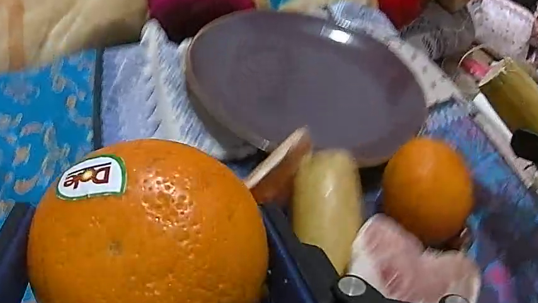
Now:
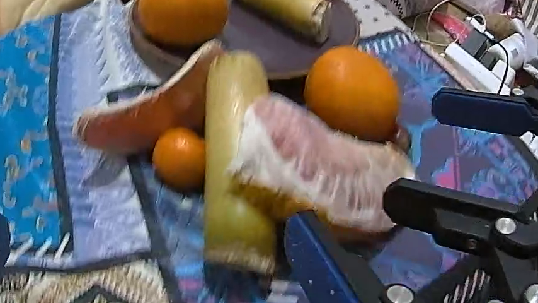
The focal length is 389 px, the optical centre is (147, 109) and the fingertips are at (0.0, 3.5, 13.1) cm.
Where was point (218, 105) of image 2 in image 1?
[313, 212]
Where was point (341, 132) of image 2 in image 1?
[429, 249]
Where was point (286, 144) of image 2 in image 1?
[393, 277]
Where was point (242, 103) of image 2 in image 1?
[342, 216]
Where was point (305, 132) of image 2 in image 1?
[408, 263]
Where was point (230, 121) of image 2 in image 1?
[327, 233]
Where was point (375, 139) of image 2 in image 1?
[450, 245]
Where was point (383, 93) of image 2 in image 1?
[462, 193]
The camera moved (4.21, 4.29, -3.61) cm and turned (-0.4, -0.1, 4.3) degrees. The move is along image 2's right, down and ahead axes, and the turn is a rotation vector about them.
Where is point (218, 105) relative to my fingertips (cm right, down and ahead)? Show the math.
Same point in image 1: (313, 212)
Lens distortion: too large to triangulate
Depth by eye ~ 19.0 cm
Right of the camera = (x - centre x) * depth / focal length = (218 - 147) * 19.0 / 389 = 3.5 cm
Down from the camera = (y - centre y) * depth / focal length = (105 - 109) * 19.0 / 389 = -0.2 cm
Offset = (right, down, depth) - fingertips = (3.5, -0.2, 19.0) - (0.0, 3.5, 13.1) = (3.5, -3.7, 5.9) cm
Would the fingertips close on that exact spot? no
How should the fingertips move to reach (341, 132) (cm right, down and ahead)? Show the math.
Same point in image 1: (429, 249)
Lens distortion: too large to triangulate
Depth by eye ~ 20.2 cm
Right of the camera ~ 11.1 cm
Down from the camera ~ 1.3 cm
Offset = (right, down, depth) - fingertips = (11.1, 1.3, 20.2) - (0.0, 3.5, 13.1) = (11.1, -2.2, 7.1) cm
Would the fingertips close on that exact spot? no
